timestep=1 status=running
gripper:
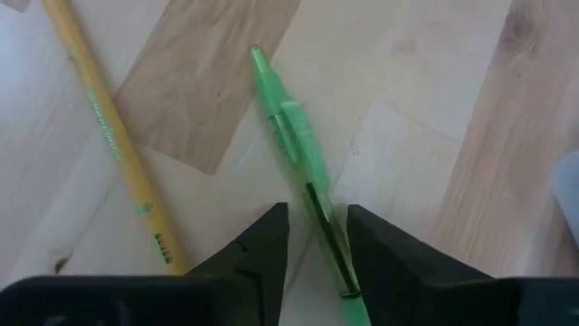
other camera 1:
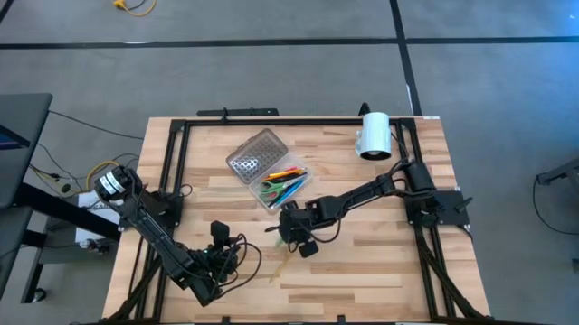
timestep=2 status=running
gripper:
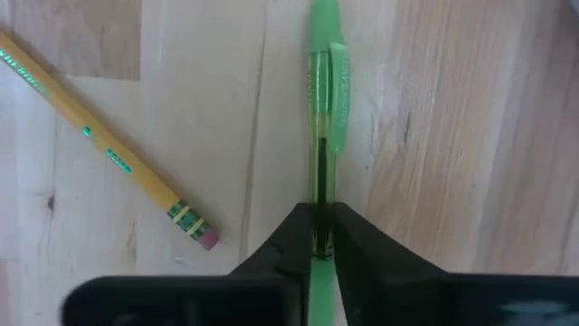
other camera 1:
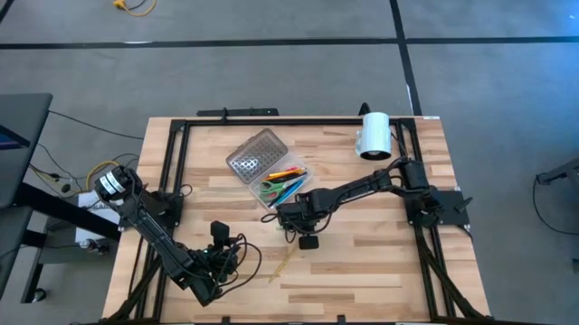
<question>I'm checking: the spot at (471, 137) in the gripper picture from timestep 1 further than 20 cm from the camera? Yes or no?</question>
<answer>no</answer>
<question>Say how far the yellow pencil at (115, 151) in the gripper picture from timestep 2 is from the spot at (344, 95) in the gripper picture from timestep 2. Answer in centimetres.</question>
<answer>approx. 7.9 cm</answer>
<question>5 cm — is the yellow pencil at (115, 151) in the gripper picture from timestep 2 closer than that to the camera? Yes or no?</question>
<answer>no</answer>
